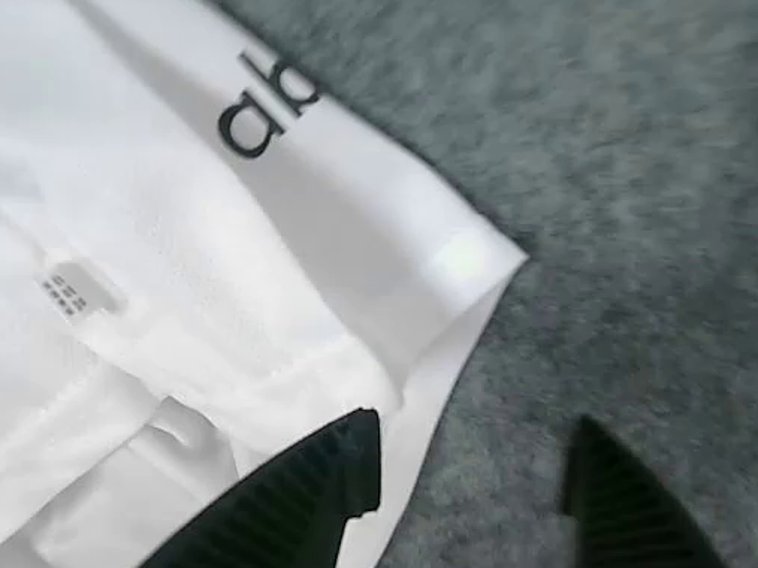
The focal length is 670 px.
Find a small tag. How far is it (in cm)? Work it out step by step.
Pixel: (75, 293)
Edge pixels: (50, 269), (93, 312)
Size in pixels = √((93 - 50)² + (312 - 269)²) = 61 px
True size ≈ 1.5 cm
Distance = focal length · true size / size in pixels = 670 · 1.5 / 61 = 16.5 cm
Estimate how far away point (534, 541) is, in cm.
21.8
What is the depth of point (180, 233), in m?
0.17
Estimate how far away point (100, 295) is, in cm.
17.1
